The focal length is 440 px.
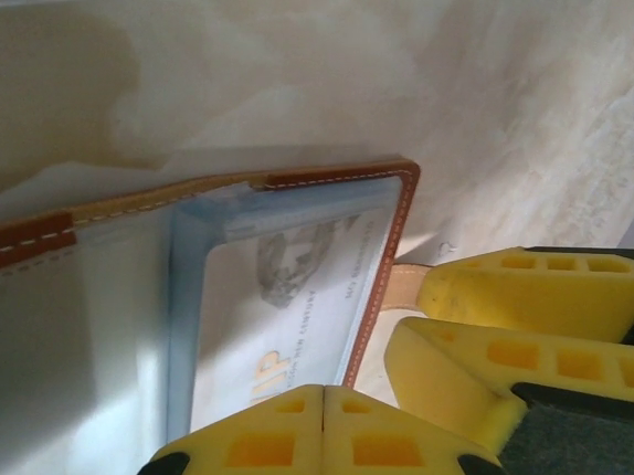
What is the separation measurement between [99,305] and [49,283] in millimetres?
10

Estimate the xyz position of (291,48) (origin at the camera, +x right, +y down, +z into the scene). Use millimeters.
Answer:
(-5, -39, 89)

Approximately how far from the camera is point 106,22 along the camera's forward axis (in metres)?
0.066

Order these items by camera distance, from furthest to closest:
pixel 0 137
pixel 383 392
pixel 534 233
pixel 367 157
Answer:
pixel 534 233
pixel 383 392
pixel 367 157
pixel 0 137

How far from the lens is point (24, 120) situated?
0.065 meters

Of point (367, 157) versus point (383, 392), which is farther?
point (383, 392)

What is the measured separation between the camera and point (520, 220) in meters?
0.235

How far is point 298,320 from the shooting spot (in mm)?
114

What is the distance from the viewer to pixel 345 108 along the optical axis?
0.354ft

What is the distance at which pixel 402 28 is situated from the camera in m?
0.108

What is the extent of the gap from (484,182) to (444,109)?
5.7cm

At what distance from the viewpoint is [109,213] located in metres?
0.076

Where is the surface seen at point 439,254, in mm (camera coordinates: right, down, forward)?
(52, 7, 186)

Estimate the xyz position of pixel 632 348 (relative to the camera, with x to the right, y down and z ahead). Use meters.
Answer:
(0.063, 0.022, 0.085)

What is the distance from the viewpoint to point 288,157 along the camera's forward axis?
10.3 cm

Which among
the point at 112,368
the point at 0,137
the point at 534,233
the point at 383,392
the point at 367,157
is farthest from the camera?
the point at 534,233

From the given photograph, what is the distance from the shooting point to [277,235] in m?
0.093

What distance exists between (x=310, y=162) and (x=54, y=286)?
2.45 inches

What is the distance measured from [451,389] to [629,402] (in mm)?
30

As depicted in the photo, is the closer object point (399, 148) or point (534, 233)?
point (399, 148)

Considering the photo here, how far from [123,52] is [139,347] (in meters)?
0.056

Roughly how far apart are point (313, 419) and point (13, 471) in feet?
0.187

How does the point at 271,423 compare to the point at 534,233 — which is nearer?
the point at 271,423
